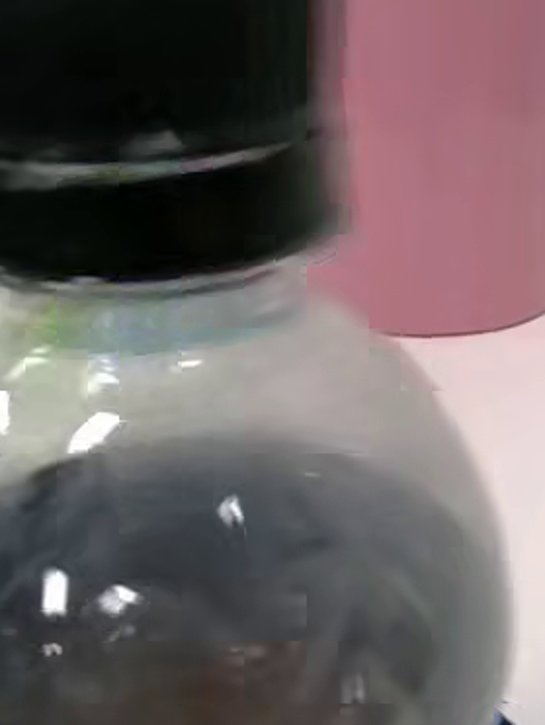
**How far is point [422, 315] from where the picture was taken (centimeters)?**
41.9 centimeters

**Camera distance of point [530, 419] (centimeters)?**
34.3 centimeters

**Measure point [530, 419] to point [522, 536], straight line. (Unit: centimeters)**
8.2 centimeters

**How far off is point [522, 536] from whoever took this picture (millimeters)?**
272 millimeters

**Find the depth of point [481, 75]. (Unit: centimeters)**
36.8 centimeters

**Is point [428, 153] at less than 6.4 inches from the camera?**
no

